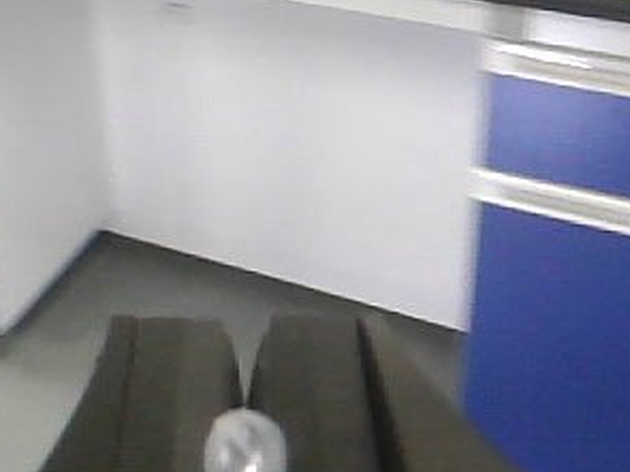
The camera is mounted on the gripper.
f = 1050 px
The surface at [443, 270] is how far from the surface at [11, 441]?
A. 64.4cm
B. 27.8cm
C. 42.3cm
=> A
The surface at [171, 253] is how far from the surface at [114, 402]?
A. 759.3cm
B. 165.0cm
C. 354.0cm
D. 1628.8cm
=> B
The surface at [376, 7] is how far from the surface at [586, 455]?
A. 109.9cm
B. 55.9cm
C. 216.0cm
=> B
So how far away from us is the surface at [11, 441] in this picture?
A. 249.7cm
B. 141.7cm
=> B
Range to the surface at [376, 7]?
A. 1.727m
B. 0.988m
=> B
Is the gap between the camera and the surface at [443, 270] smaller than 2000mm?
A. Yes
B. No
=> A
